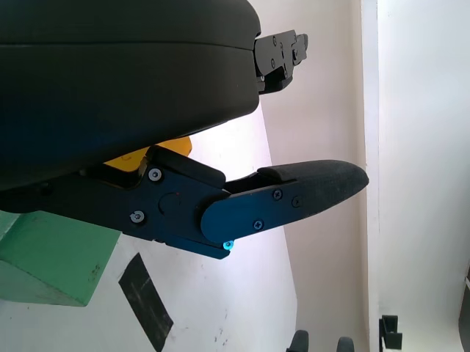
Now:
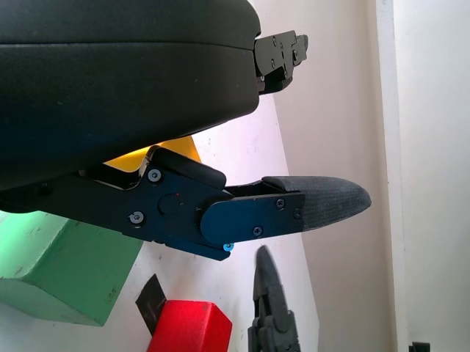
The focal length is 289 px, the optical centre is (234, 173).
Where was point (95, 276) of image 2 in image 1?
[76, 252]
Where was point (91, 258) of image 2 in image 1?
[71, 232]
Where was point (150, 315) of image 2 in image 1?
[135, 296]
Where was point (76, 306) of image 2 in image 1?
[55, 284]
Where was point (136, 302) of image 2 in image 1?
[119, 282]
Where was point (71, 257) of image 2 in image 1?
[48, 230]
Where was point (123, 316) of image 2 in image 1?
[105, 296]
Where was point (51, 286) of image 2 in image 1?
[25, 262]
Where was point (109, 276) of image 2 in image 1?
[92, 252]
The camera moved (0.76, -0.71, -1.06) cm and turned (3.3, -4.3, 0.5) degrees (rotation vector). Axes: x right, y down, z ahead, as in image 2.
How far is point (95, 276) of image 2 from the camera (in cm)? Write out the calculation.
Same point in image 1: (76, 252)
Lens distortion: small
Corrected for the turn = (76, 252) rotated by (-3.3, 4.3, -0.5) degrees = (101, 268)
Shift in y = 268 - 276 = -8 px, too small to triangulate
Estimated depth ≈ 12.1 cm
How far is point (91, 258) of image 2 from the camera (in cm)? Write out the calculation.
Same point in image 1: (71, 232)
Lens distortion: small
Corrected for the turn = (71, 232) rotated by (-3.3, 4.3, -0.5) degrees = (97, 248)
Shift in y = 248 - 258 = -10 px
Pixels from centre = 248 - 173 = 75 px
Depth = (focal length * move down - pixels from centre * move ahead) / shift = (289 * (-0.71) - 75 * (-1.06)) / (-10) = (-205.19 - (-79.5)) / (-10) = -125.69 / (-10) = 12.6 cm
